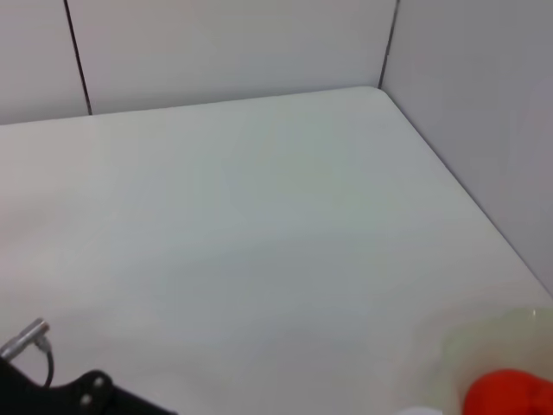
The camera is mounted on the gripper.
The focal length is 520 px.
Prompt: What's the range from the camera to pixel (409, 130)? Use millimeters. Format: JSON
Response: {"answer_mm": 673}

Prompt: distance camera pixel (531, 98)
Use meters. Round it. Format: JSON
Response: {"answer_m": 0.49}

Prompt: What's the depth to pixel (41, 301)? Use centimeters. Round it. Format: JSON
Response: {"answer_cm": 45}

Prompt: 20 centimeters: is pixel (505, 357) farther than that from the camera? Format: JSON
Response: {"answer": true}

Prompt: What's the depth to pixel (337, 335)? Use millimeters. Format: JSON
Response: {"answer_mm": 448}

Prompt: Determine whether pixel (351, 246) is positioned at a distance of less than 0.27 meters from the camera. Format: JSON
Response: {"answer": false}

